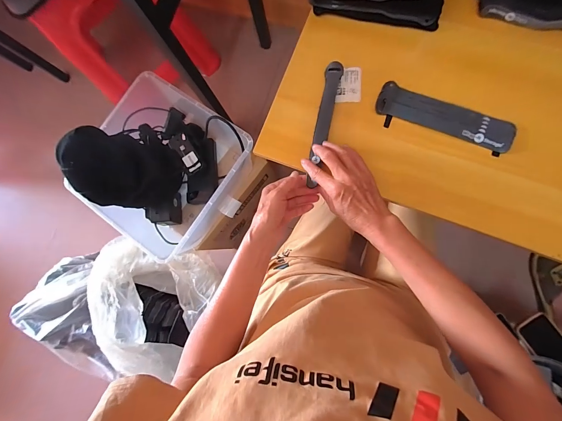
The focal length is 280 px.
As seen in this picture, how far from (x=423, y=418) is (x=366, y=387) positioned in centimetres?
4.0

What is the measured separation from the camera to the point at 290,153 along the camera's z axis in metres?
0.44

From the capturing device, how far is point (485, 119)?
41.7cm

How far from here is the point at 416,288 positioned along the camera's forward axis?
0.35 metres

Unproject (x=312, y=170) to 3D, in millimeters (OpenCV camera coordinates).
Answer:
(46, -59, 409)

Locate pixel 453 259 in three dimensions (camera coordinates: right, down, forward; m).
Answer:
(0.621, 0.178, 1.005)

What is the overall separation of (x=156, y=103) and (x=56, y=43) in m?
0.31

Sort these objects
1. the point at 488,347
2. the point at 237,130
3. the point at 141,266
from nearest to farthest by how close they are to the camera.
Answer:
the point at 488,347
the point at 237,130
the point at 141,266

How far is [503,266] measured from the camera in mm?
881

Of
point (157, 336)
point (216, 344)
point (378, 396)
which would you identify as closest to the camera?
point (378, 396)

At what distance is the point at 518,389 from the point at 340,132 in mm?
365

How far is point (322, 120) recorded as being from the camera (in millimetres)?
444

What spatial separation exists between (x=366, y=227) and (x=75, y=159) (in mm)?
553

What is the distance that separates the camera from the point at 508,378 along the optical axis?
0.883 ft

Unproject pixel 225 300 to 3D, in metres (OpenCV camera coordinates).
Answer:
(-0.074, 0.120, 0.373)

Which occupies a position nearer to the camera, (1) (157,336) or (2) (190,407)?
(2) (190,407)

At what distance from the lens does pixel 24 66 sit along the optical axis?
1151 millimetres

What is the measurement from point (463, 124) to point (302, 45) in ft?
0.92

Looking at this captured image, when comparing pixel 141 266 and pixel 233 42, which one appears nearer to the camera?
pixel 141 266

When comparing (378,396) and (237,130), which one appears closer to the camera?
(378,396)

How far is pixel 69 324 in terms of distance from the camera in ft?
2.29

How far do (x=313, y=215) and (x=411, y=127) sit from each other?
22.7 centimetres

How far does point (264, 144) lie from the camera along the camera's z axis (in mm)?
440
